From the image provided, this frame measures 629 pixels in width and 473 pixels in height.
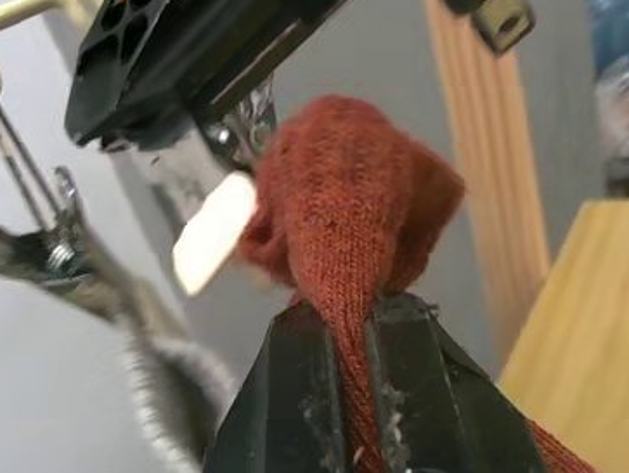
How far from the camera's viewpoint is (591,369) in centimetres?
39.3

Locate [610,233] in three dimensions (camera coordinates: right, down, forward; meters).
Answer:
(0.220, -0.002, 0.513)

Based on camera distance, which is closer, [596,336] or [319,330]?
[319,330]

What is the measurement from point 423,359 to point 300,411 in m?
0.016

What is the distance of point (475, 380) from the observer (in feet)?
0.253

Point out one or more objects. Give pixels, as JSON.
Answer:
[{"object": "metal clip", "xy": [64, 257]}]

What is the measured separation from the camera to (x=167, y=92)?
0.126 metres

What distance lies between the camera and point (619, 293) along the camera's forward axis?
44.8 cm

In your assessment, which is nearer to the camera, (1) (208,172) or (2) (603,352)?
(1) (208,172)

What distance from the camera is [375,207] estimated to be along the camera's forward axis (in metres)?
0.102

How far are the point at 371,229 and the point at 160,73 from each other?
5.2 centimetres

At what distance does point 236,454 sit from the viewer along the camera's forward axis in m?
0.071

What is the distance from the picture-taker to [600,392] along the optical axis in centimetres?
37.7

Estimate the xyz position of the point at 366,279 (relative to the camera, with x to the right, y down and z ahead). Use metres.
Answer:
(0.007, 0.006, 0.093)

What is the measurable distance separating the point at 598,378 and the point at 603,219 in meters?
0.185

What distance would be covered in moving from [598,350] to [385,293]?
1.158 feet

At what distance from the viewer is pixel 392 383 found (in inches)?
2.88

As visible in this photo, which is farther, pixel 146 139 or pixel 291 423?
pixel 146 139
